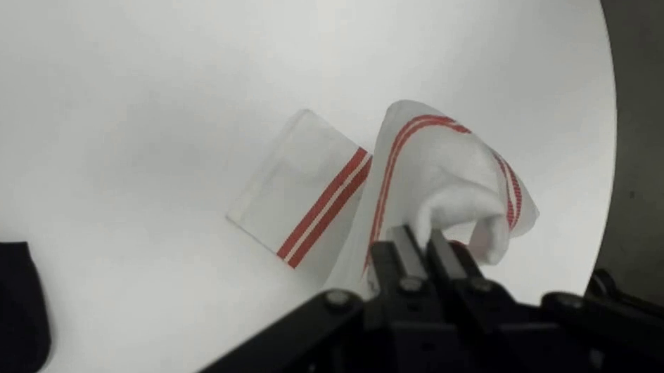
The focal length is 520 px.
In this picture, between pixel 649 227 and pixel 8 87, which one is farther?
pixel 649 227

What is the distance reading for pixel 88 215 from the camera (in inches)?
21.23

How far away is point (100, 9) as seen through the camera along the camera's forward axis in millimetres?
526

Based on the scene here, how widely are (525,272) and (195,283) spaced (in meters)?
0.343

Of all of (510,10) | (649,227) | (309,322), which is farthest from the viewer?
(649,227)

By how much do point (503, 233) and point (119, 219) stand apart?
1.517 ft

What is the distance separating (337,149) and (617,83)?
3.492ft

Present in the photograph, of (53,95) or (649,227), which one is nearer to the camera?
(53,95)

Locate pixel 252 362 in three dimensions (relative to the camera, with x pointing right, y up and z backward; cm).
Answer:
(-1.5, -3.4, -9.7)

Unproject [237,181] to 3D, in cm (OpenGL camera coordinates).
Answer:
(-9.8, 0.5, -53.2)

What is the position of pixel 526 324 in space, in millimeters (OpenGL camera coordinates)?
(40, -29, -107)

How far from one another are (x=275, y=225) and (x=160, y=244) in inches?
4.87

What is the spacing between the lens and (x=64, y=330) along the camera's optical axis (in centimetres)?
54.8

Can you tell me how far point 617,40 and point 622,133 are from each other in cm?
22.9

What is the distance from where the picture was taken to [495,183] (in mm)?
174

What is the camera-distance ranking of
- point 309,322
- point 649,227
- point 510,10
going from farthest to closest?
point 649,227, point 510,10, point 309,322

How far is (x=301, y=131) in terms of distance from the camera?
20.77 inches

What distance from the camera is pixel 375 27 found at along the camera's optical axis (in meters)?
0.521

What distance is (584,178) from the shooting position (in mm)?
523

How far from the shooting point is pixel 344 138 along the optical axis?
1.729 ft

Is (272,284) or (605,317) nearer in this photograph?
(605,317)

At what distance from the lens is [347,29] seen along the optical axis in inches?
20.54

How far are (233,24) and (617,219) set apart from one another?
116.9 cm
